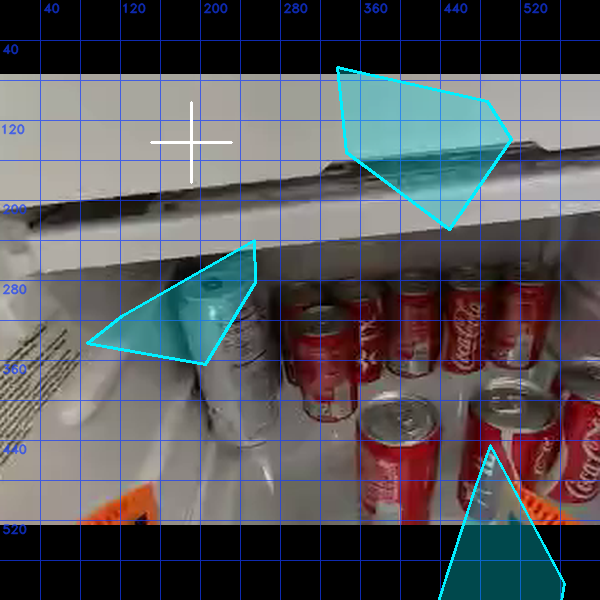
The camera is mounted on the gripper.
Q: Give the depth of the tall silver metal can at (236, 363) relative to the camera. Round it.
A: 36 cm
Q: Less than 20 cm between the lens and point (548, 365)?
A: No
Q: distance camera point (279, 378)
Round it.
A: 43 cm
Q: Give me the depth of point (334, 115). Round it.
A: 17 cm
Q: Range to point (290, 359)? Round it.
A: 43 cm
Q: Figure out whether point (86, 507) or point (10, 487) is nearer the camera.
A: Point (10, 487)
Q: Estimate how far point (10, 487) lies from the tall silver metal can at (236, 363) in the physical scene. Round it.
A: 21 cm
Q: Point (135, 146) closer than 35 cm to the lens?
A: Yes
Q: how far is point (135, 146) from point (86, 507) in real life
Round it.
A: 17 cm
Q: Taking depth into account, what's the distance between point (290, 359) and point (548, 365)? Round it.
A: 28 cm
